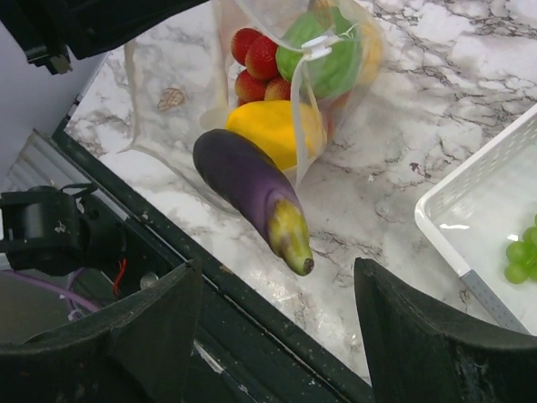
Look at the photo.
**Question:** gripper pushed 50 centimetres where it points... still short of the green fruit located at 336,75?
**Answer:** no

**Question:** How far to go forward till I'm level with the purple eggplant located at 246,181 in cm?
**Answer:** 8.0

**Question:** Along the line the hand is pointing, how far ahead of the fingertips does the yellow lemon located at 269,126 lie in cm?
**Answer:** 18.1

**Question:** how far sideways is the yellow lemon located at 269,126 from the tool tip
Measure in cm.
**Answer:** left: 1.4

